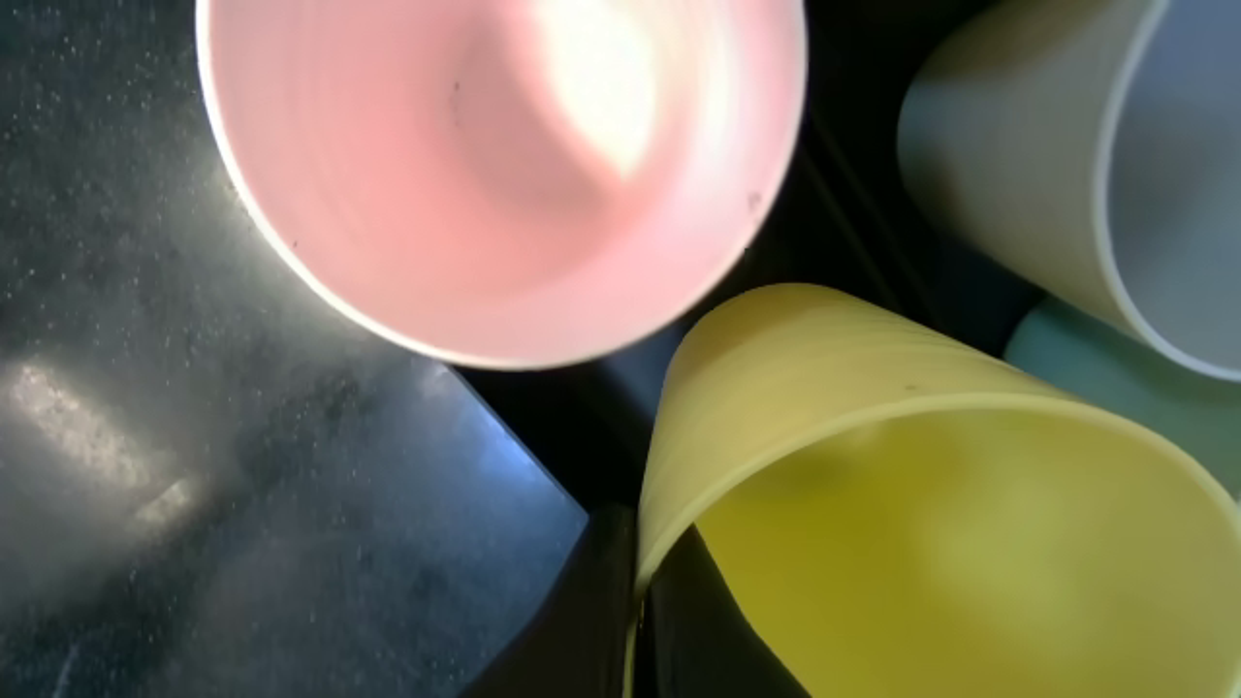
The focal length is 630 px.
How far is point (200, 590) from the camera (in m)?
0.192
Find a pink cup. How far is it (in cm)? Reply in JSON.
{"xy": [507, 158], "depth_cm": 15.3}
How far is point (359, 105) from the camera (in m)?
0.107
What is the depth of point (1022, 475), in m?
0.117
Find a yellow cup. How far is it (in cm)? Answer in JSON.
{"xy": [976, 543], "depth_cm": 12.6}
